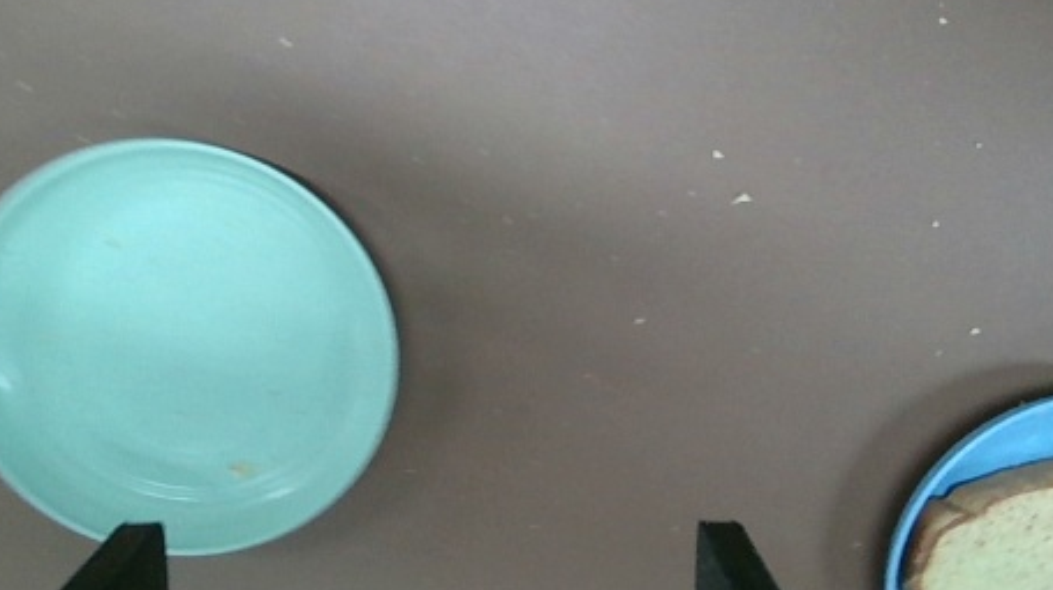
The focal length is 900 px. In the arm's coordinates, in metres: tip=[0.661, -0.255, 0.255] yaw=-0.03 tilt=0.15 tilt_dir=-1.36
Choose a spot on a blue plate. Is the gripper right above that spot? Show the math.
Blue plate: at (172, 329)
Where the gripper would land: (447, 206)
Offset right in the picture ≈ -0.131 m
Offset up in the picture ≈ -0.054 m
Picture right, in the arm's axes = (cos(yaw), sin(yaw)) = (cos(-0.03), sin(-0.03)) = (1.000, -0.030)
Picture up, in the arm's axes = (-sin(yaw), cos(yaw)) = (0.030, 1.000)
Move = offset right × picture right + offset up × picture up = -0.131 × (1.000, -0.030) + (-0.054) × (0.030, 1.000) = (-0.133, -0.050) m
New position = tip + move = (0.661, -0.255) + (-0.133, -0.050) = (0.528, -0.305) m
Length of the move = √((-0.133)² + (-0.050)²) = 0.142 m
Lined up (within 0.02 m)? 0.142 ≥ 0.02, so no
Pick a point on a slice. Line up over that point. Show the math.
Slice: at (1042, 568)
Where the gripper would land: (447, 206)
Offset right in the picture ≈ 0.292 m
Offset up in the picture ≈ -0.190 m
Picture right, in the arm's axes = (cos(yaw), sin(yaw)) = (cos(-0.03), sin(-0.03)) = (1.000, -0.030)
Picture up, in the arm's axes = (-sin(yaw), cos(yaw)) = (0.030, 1.000)
Move = offset right × picture right + offset up × picture up = 0.292 × (1.000, -0.030) + (-0.190) × (0.030, 1.000) = (0.286, -0.199) m
New position = tip + move = (0.661, -0.255) + (0.286, -0.199) = (0.947, -0.454) m
Length of the move = √(0.286² + (-0.199)²) = 0.348 m
Lined up to begin with (within 0.02 m)? 0.348 ≥ 0.02, so no
